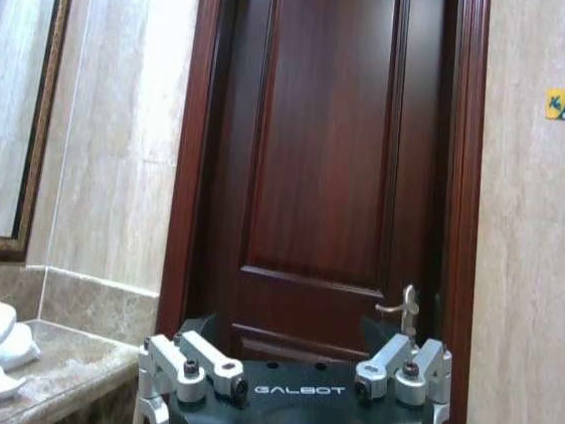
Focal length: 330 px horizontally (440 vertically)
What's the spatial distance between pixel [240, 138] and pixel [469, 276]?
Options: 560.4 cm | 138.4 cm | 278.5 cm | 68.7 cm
68.7 cm
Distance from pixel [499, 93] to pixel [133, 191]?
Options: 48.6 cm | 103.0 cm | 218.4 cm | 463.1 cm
103.0 cm
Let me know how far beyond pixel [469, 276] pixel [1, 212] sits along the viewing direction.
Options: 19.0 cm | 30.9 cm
19.0 cm
